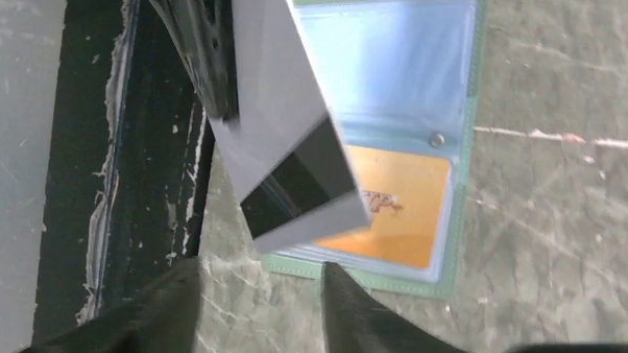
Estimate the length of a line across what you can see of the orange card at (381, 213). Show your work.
Physical size ≈ 5.4 cm
Edge pixels: (372, 257), (395, 152)
Size in pixels = √((395 − 372)² + (257 − 152)²) = 107 px
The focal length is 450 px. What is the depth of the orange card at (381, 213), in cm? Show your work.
Depth = focal length × physical size / size in pixels = 450 × 5.4 / 107 = 22.7 cm
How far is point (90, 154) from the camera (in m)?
0.300
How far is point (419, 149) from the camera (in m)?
0.227
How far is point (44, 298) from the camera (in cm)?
32.1
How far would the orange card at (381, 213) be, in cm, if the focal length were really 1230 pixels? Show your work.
Depth = focal length × physical size / size in pixels = 1230 × 5.4 / 107 = 62.1 cm
